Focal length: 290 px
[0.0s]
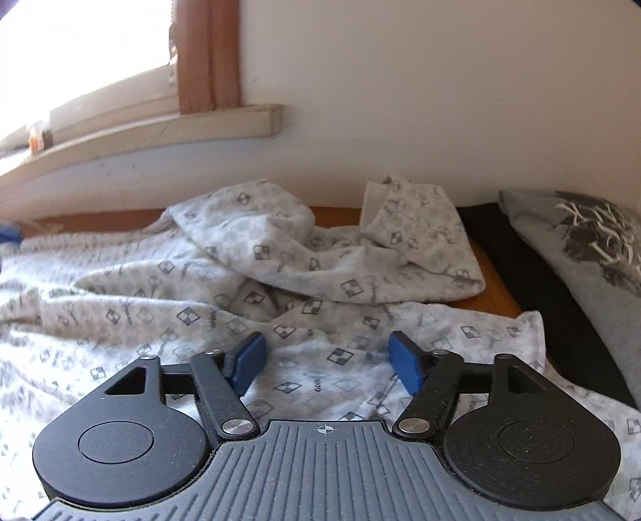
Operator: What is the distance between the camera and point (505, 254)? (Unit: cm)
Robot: 22.5 centimeters.
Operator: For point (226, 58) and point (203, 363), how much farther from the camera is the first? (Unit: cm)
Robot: 14.0 centimeters.
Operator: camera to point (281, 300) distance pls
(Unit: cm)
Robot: 18.0 centimeters.
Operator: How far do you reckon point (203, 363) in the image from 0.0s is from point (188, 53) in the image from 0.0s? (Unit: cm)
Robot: 29.2 centimeters.
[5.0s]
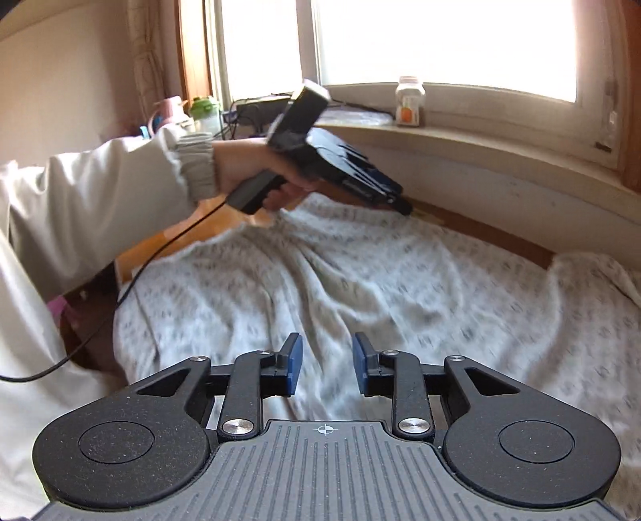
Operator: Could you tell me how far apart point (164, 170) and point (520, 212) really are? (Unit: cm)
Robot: 43.7 centimeters.
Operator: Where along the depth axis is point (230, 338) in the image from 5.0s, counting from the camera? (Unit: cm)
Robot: 22.7 centimeters.
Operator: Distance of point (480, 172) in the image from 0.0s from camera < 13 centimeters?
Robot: No.
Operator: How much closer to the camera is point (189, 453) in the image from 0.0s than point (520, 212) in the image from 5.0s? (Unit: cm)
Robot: 26.8 centimeters.
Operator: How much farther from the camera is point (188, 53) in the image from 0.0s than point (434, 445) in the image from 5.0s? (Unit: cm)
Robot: 16.4 centimeters.
